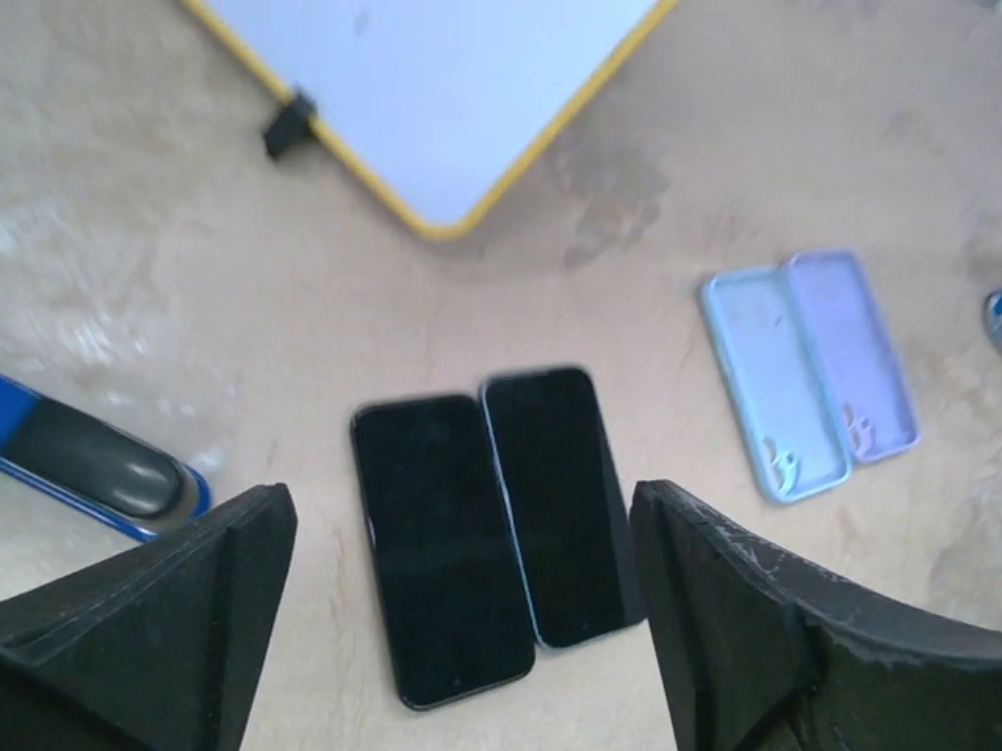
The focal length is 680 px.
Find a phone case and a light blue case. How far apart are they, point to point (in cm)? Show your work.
Phone case: pixel (828, 280), depth ≈ 49.1 cm
Light blue case: pixel (796, 446), depth ≈ 43.9 cm
Gap across the image ≈ 12.6 cm
Depth gap = 49.1 - 43.9 = 5.2 cm
Total distance = √(gap across the image² + depth gap²) = √(12.6² + 5.2²) = 13.6 cm
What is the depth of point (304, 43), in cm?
32.6
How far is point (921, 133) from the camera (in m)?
0.590
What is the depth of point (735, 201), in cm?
47.8
